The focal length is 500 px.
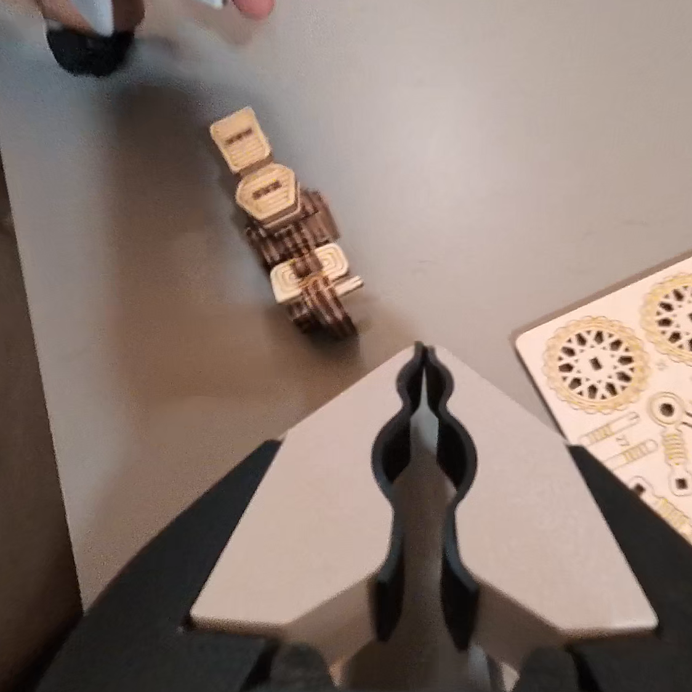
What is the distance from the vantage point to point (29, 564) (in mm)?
193

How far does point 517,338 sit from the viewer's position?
0.536 ft

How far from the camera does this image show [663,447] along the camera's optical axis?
135 mm

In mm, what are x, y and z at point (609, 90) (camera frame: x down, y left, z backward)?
(-102, -108, -195)

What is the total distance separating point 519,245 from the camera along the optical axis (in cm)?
17.7

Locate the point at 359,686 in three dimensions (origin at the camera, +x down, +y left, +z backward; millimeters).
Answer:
(97, -5, -134)

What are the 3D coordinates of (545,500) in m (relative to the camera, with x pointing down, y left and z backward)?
(0.026, -0.033, -0.075)

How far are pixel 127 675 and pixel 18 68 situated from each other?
30.6 cm

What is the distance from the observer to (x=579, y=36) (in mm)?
210

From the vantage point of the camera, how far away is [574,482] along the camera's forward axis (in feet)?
0.257

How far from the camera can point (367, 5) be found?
246mm

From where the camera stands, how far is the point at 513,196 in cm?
18.6

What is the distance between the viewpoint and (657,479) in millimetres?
132
